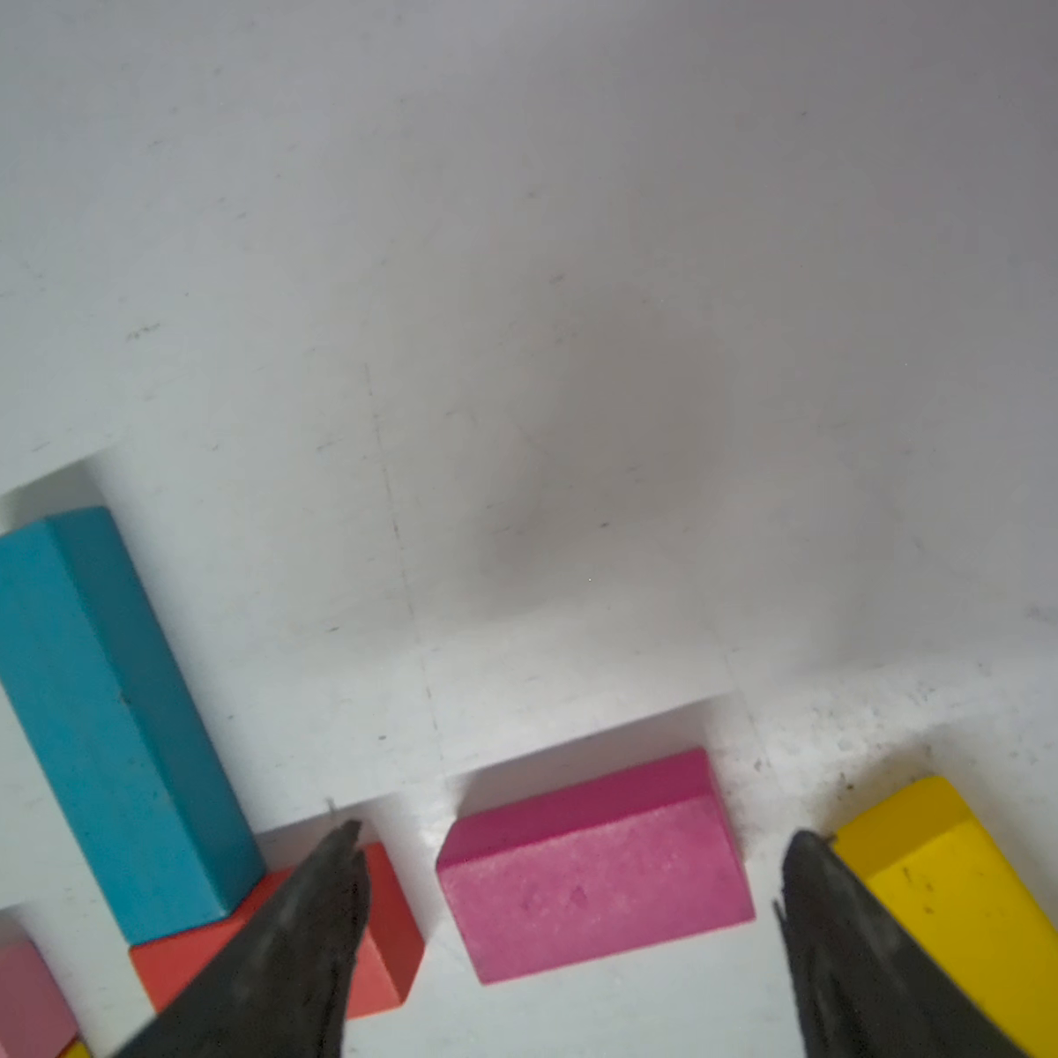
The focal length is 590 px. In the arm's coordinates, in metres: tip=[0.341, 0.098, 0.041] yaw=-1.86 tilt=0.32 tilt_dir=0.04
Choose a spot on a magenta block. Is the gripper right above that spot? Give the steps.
Magenta block: at (594, 871)
Where the gripper would land: (571, 753)
Offset right in the image ≈ 0.006 m
Offset up in the image ≈ -0.016 m
Image right, in the arm's axes = (cos(yaw), sin(yaw)) = (cos(-1.86), sin(-1.86)) = (-0.285, -0.958)
Image up, in the arm's axes = (-sin(yaw), cos(yaw)) = (0.958, -0.285)
Move = offset right · image right + offset up · image up = 0.006 · (-0.285, -0.958) + (-0.016) · (0.958, -0.285) = (-0.017, -0.001) m
New position = tip + move = (0.341, 0.098) + (-0.017, -0.001) = (0.324, 0.097) m
Distance to move = √((-0.017)² + (-0.001)²) = 0.017 m
Lined up (within 0.02 m)? 0.017 < 0.02, so yes
